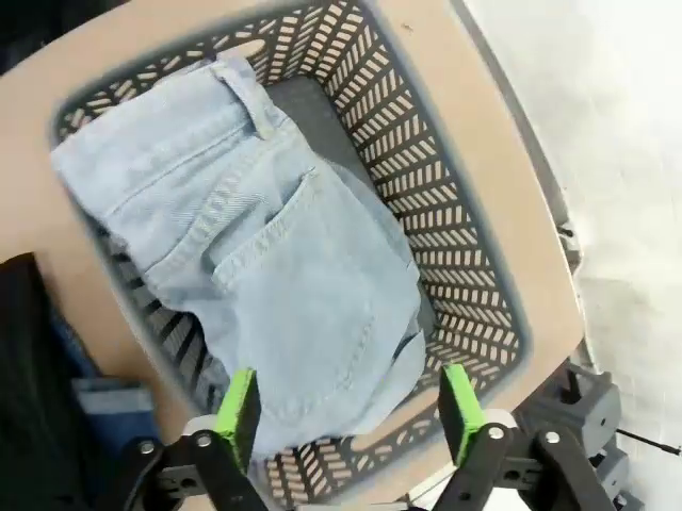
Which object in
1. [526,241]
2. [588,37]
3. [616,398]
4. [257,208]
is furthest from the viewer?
[616,398]

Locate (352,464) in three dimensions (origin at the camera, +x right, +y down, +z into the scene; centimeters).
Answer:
(1.0, 14.6, 24.4)

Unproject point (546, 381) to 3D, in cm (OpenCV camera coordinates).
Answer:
(88.8, 53.6, 142.4)

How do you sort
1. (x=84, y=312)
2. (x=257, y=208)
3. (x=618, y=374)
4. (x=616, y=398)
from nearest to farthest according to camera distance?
(x=257, y=208) < (x=84, y=312) < (x=616, y=398) < (x=618, y=374)

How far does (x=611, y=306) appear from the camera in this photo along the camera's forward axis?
1.374 metres

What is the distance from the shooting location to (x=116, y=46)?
276 mm

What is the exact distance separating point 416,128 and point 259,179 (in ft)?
0.402

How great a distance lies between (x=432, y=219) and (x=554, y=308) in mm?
260

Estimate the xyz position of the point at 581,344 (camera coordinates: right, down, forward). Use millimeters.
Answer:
(1192, 431, 1597)

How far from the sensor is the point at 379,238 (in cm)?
27.2

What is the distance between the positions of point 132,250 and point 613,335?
6.202 feet

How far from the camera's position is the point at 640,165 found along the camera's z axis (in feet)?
3.450

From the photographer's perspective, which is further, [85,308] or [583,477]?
[85,308]

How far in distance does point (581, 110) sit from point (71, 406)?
163.4 centimetres

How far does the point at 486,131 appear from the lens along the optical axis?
39.2cm

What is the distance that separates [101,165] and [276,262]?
0.101 m

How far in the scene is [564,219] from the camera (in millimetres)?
1531

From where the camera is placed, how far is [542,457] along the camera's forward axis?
8.7 cm

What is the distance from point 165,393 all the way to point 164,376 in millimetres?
140

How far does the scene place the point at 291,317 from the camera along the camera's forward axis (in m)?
0.204

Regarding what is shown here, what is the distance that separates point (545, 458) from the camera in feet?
0.280
